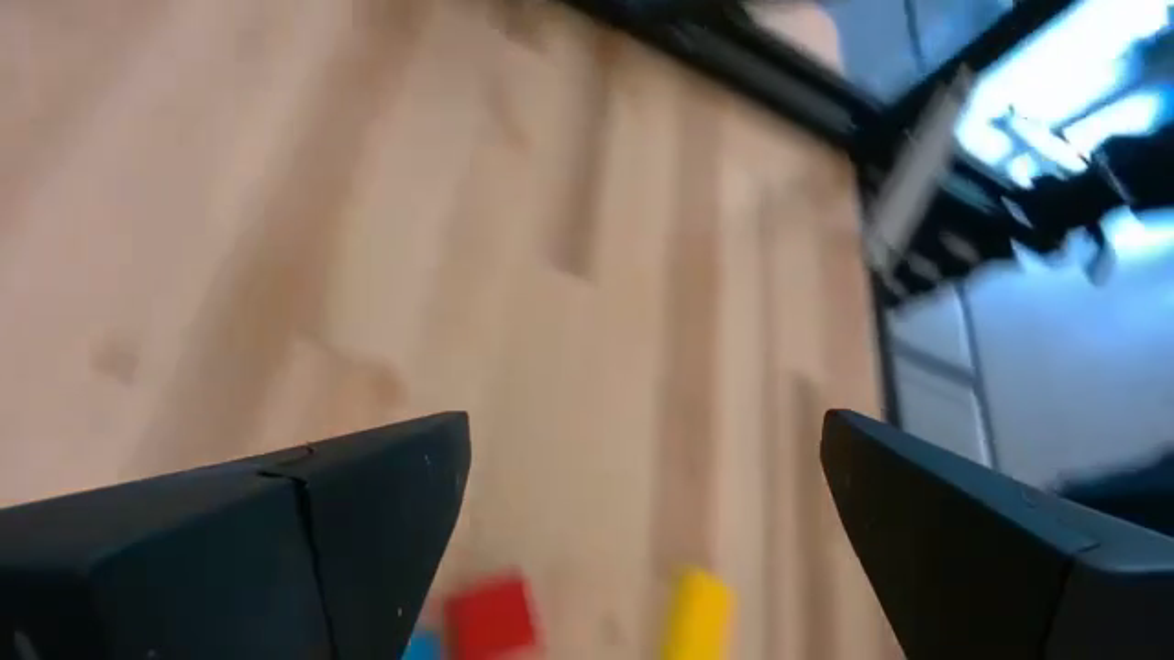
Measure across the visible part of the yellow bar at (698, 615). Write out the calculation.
True span: about 3.2 cm
Edge pixels: (668, 612), (731, 620)
Span in pixels = sqrt((731 - 668)^2 + (620 - 612)^2) = 64 px
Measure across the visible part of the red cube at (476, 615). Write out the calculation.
True span: about 3.4 cm
Edge pixels: (444, 615), (534, 615)
Span in pixels = 534 - 444 = 90 px
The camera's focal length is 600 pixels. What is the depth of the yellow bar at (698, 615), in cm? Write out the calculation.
Distance from the camera = focal length * true span / span in pixels = 600 * 3.2 / 64 = 30.0 cm
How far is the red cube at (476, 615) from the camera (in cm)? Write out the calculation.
Distance from the camera = focal length * true span / span in pixels = 600 * 3.4 / 90 = 22.7 cm
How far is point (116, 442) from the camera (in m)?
0.215
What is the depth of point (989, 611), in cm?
6.8
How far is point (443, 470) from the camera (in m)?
0.092
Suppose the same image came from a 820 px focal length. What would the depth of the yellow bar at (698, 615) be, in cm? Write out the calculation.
Distance from the camera = focal length * true span / span in pixels = 820 * 3.2 / 64 = 41.0 cm
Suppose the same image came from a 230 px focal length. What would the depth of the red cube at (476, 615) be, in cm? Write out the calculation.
Distance from the camera = focal length * true span / span in pixels = 230 * 3.4 / 90 = 8.7 cm
